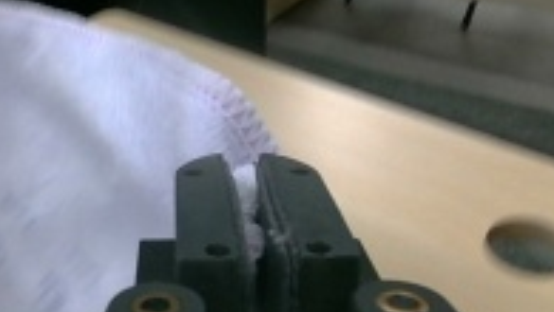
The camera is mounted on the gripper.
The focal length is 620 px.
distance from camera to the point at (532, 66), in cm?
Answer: roughly 169.3 centimeters
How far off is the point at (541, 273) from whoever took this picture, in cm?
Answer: roughly 38.2 centimeters
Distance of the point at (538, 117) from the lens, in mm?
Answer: roughly 1537 millimeters
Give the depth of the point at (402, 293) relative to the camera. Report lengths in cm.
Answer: roughly 7.5 centimeters
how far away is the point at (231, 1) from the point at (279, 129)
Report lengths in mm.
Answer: roughly 905 millimeters
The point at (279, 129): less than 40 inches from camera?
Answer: yes
